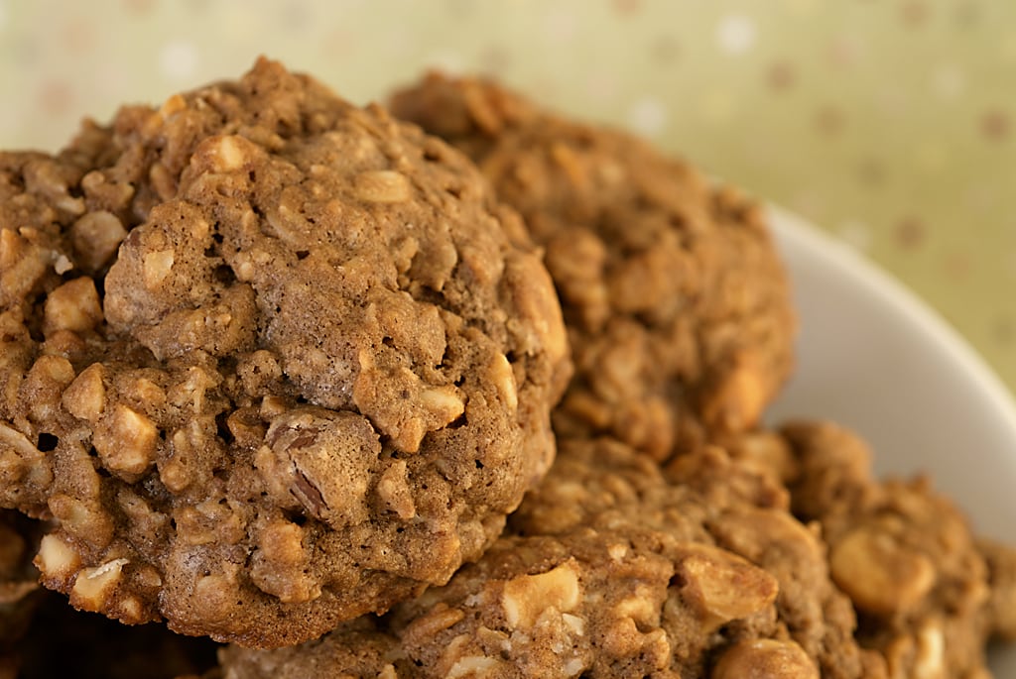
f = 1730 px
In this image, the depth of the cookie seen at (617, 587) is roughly 0.172 m.
